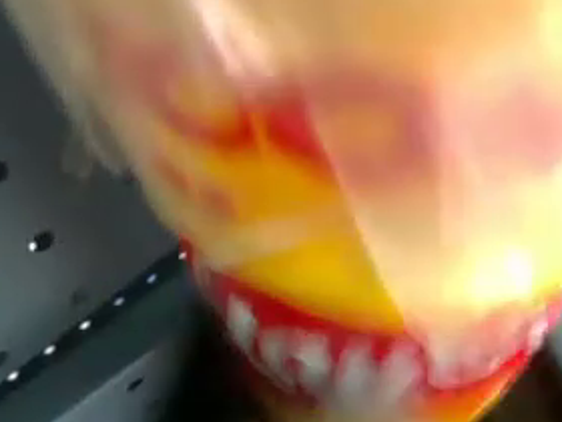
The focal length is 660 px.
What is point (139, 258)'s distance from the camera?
0.190 metres

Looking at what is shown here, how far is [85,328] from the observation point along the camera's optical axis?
193 mm

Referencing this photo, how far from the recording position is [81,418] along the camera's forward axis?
0.193 m

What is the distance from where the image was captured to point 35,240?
16.3cm

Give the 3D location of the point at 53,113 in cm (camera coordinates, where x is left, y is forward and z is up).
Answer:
(4.6, 13.9, 1.9)

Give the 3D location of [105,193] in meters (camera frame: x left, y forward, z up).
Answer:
(0.043, 0.165, 0.004)

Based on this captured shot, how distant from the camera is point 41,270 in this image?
6.60 inches

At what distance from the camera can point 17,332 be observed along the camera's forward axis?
0.576ft

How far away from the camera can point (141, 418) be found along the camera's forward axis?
0.722 feet

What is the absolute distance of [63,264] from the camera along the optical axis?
172 mm

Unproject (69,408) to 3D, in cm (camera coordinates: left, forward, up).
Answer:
(5.9, 18.5, -5.6)

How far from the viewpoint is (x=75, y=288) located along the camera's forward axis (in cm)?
18.0
